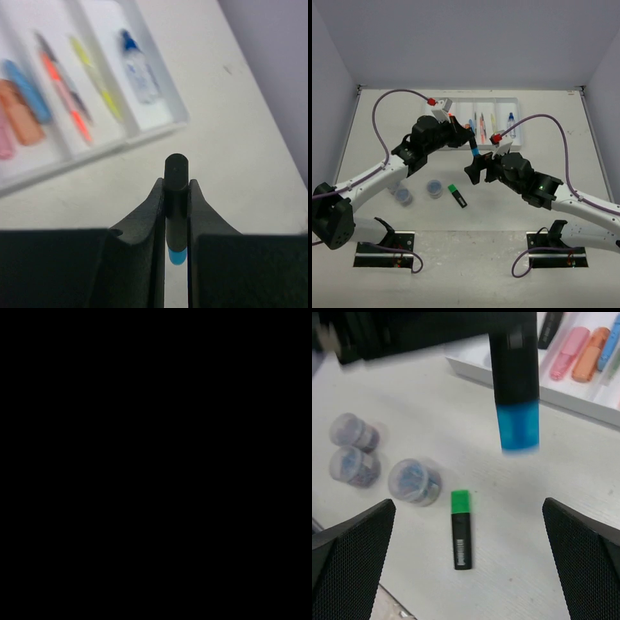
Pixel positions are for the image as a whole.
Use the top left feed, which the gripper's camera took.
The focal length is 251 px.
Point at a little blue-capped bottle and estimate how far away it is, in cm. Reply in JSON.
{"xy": [139, 67], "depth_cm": 41.6}
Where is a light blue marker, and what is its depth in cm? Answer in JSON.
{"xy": [28, 90], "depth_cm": 30.0}
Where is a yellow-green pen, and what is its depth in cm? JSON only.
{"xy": [97, 79], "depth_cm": 38.0}
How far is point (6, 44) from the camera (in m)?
0.317
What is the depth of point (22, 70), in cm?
31.8
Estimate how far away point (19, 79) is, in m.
0.299
